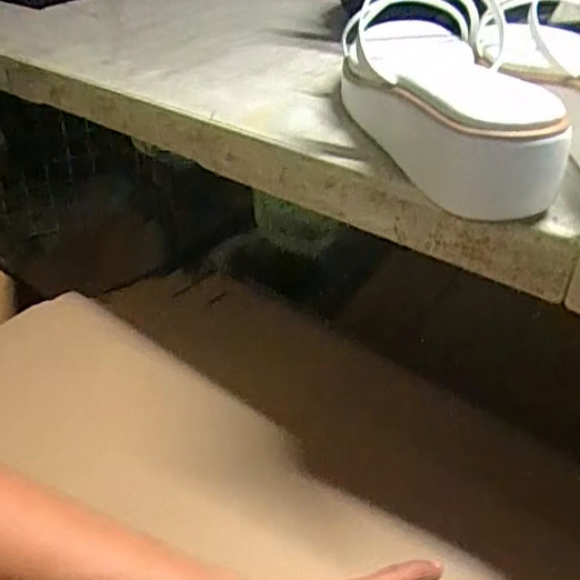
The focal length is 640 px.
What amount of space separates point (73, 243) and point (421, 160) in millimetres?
1278

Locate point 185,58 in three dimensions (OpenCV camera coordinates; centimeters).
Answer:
(-10.5, -23.2, 63.7)

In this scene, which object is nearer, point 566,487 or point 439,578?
point 439,578

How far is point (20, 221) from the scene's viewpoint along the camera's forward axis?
142.3 cm

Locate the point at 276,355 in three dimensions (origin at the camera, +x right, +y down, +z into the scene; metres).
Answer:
(-0.016, 0.075, 0.729)

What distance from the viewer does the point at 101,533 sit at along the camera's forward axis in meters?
0.326

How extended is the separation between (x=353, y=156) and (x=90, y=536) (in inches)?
11.06

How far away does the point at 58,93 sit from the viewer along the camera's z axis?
2.032 feet

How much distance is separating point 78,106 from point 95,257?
38.54 inches

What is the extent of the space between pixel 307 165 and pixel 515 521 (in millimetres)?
552

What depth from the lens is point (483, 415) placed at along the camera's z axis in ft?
2.475

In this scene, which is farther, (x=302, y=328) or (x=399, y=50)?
(x=302, y=328)

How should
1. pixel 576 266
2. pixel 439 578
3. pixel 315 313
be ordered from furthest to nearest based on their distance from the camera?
pixel 315 313 > pixel 439 578 > pixel 576 266

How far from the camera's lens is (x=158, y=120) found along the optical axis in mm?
524

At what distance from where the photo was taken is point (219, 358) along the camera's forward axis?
73.8 centimetres

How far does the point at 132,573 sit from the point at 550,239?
28.2 centimetres

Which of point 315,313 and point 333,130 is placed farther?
point 315,313

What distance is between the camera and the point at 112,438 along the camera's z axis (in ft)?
1.704

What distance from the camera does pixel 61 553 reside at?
308 mm

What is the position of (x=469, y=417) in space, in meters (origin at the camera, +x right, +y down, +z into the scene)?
(0.213, 0.151, 0.757)

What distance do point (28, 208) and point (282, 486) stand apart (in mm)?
1149

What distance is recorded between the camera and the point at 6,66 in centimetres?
64.9

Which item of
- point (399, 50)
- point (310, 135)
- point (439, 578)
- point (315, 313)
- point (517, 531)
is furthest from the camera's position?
point (517, 531)
